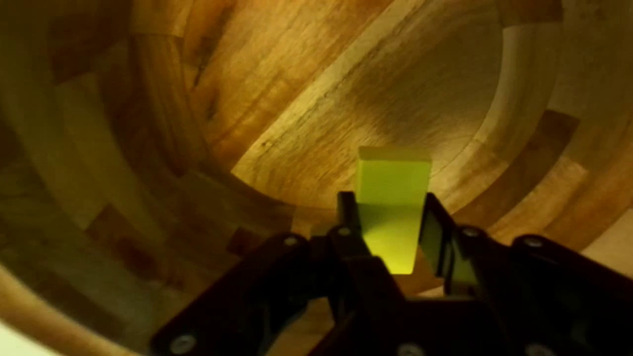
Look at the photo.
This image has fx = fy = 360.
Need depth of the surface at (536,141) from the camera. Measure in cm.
21.1

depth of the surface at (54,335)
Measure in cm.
15.6

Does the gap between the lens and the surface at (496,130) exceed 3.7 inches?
Yep.

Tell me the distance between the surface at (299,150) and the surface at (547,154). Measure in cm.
14.9

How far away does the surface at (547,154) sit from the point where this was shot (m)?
0.206

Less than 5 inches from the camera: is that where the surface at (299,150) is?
Nope.

